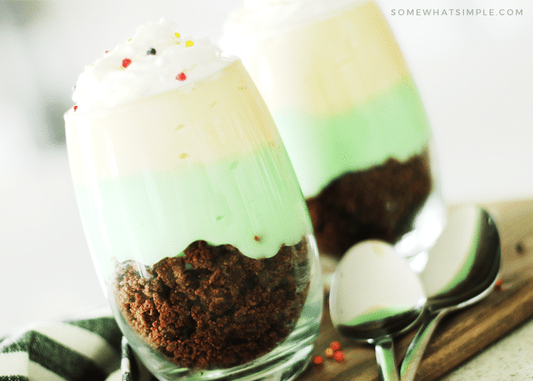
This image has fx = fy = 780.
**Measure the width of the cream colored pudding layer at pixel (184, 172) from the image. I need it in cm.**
7.0cm

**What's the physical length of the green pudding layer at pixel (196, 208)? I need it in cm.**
7.0cm

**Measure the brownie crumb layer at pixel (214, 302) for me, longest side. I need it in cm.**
6.0cm

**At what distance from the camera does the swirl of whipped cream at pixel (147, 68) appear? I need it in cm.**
24.7cm

